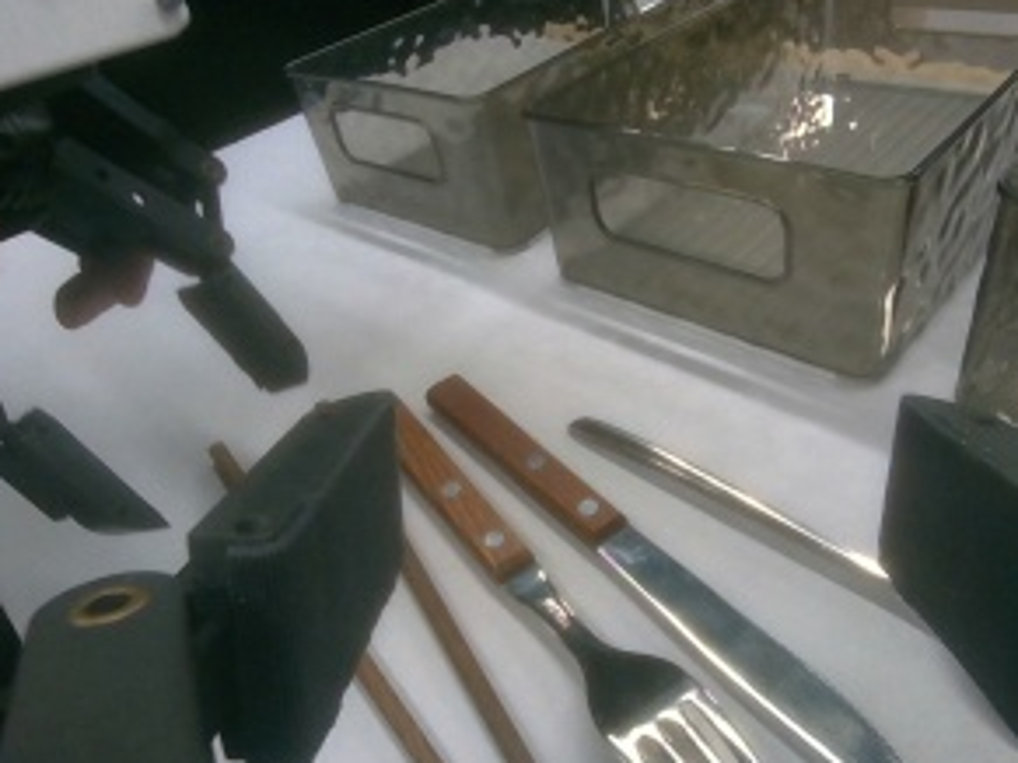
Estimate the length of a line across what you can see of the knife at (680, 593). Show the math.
Physical size ≈ 1.5 cm
Opposite edges: (658, 619), (695, 577)
Apparent size = √((695 - 658)² + (619 - 577)²) = 56 px
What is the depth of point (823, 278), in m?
0.243
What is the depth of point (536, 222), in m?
0.369
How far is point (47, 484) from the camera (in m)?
0.185
